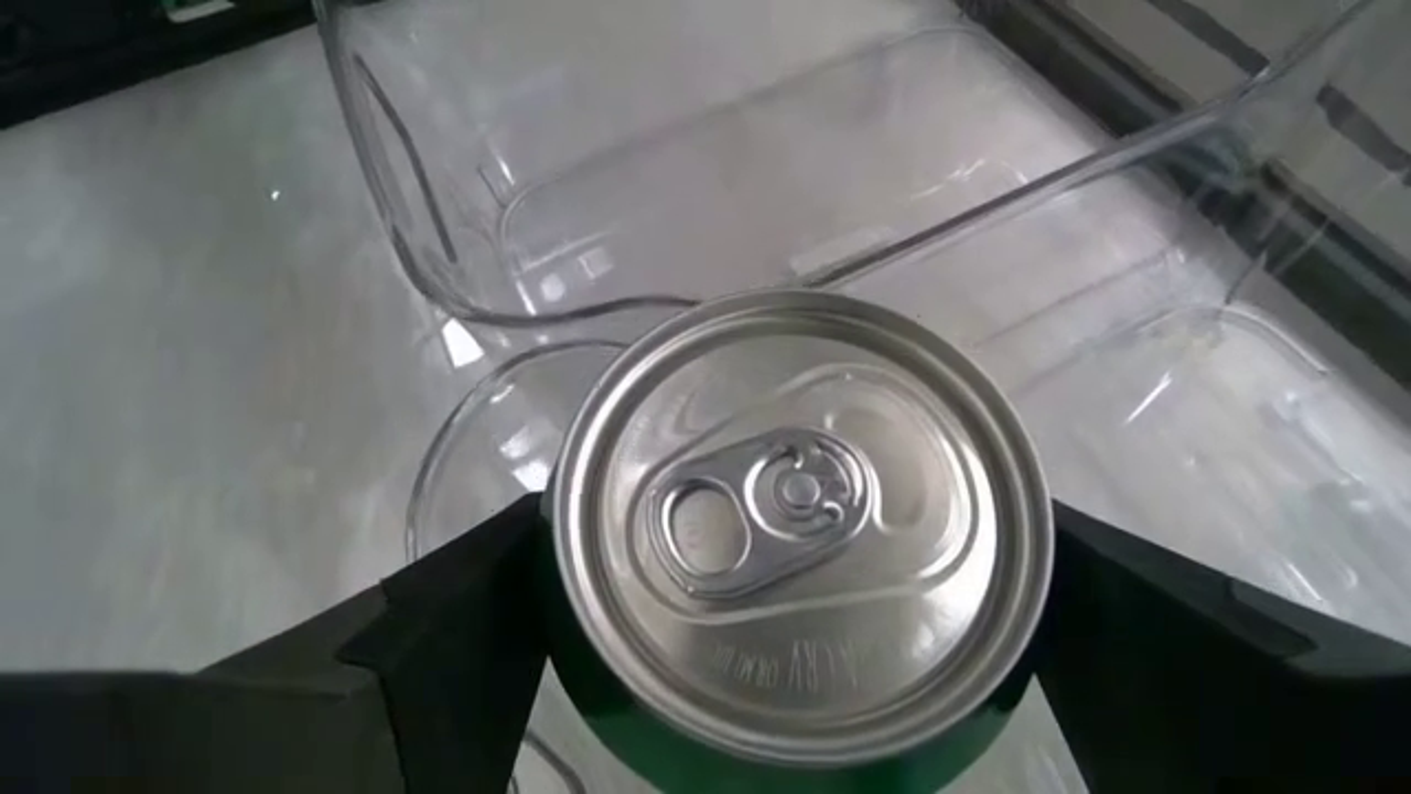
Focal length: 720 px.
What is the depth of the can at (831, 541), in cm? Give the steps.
Actual size ≈ 5.3 cm
Endpoints: (554, 541), (1052, 541)
Size in the image = 1052 − 554 = 498 px
Depth = focal length × actual size ÷ size in the image = 720 × 5.3 ÷ 498 = 7.7 cm
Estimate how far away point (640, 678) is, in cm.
6.9
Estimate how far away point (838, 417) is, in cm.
8.2
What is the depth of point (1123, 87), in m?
0.286
